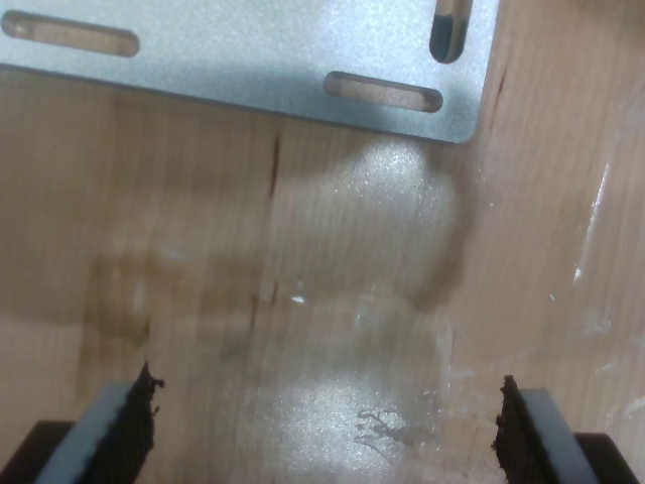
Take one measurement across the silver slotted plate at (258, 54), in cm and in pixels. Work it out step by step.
Actual size ≈ 10.8 cm
Edge pixels: (44, 71), (486, 71)
Apparent size = 486 - 44 = 442 px
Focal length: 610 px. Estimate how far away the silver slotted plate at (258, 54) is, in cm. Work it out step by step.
Depth = focal length * actual size / apparent size = 610 * 10.8 / 442 = 14.9 cm
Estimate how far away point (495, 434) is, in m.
0.18
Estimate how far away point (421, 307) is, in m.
0.17
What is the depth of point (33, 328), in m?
0.16
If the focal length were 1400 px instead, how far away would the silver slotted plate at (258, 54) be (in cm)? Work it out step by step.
Depth = focal length * actual size / apparent size = 1400 * 10.8 / 442 = 34.2 cm
